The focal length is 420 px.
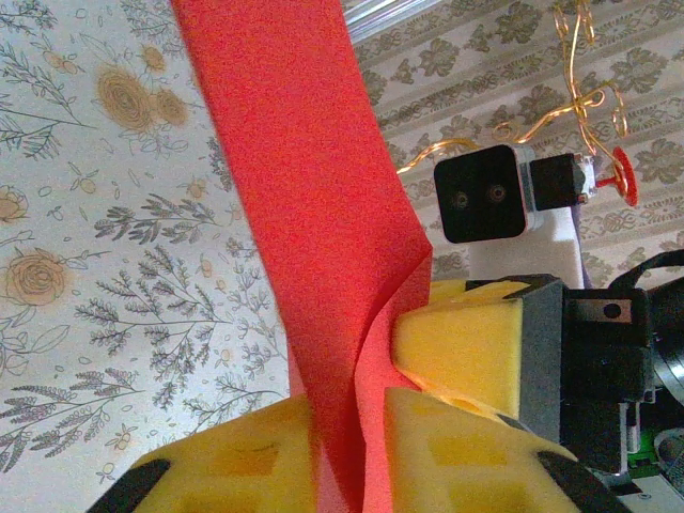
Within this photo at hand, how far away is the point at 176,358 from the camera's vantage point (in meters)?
0.273

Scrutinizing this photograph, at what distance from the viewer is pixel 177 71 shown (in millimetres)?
343

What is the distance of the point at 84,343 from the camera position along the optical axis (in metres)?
0.222

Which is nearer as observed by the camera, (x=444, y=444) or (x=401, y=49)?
(x=444, y=444)

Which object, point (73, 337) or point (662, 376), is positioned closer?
point (662, 376)

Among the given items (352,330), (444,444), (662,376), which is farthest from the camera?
(662,376)

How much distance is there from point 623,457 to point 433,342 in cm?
8.3

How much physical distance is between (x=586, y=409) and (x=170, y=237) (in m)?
0.264

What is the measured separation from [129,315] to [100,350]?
0.027 meters

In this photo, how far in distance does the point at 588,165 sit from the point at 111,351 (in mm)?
265

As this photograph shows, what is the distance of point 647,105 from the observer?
2.008 ft

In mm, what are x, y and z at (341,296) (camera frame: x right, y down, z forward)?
(-1, 10, 109)

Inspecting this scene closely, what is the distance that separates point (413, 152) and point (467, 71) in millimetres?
166

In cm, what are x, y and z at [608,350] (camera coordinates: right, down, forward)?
(9.4, 3.3, 14.8)

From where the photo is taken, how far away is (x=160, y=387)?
0.257 meters

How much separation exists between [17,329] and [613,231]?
0.721 m

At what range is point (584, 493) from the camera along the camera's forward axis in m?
0.054

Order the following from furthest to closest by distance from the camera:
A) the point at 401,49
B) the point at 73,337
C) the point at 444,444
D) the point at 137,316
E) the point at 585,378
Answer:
1. the point at 401,49
2. the point at 137,316
3. the point at 73,337
4. the point at 585,378
5. the point at 444,444

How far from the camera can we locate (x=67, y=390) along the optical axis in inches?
8.22

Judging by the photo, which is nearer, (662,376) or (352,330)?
(352,330)

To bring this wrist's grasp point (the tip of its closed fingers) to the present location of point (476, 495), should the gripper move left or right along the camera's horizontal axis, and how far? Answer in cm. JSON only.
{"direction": "right", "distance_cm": 1.7}

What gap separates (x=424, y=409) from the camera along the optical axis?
8.0 cm

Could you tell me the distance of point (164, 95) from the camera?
32.2cm

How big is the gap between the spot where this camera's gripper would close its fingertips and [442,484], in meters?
0.038

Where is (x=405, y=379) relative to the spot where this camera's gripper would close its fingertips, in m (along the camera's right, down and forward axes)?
(0.017, 0.003, 0.034)

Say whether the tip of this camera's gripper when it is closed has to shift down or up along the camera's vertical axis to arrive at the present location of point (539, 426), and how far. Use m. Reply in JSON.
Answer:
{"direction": "down", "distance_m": 0.018}

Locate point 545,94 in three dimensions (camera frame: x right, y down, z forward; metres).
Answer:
(0.330, -0.269, 0.682)
